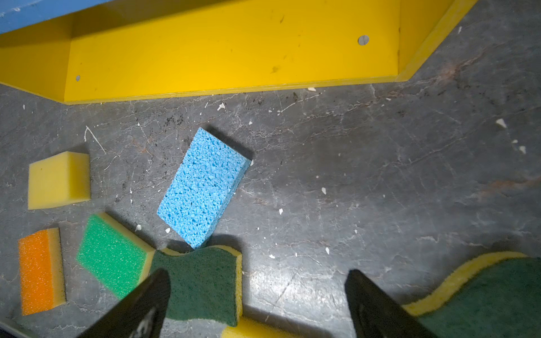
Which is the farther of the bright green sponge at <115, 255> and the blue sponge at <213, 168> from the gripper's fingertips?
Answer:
The bright green sponge
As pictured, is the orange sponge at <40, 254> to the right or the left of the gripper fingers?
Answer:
Left
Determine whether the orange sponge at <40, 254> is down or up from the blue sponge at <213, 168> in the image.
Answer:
Down
